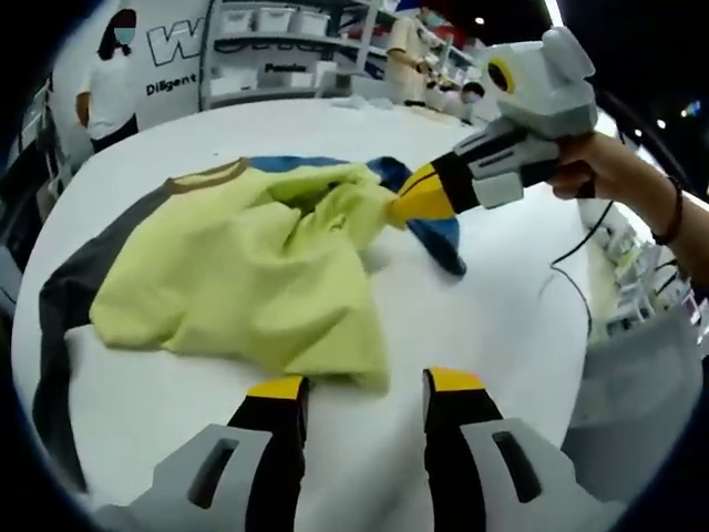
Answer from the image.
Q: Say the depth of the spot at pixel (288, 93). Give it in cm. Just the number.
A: 177.3
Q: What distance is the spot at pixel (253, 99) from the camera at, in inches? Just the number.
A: 65.7
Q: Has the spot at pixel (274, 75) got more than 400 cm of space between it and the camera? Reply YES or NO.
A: NO
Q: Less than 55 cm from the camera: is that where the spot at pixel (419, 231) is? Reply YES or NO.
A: YES
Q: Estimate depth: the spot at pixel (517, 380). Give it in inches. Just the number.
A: 5.7
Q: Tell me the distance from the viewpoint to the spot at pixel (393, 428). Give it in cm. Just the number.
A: 11.4
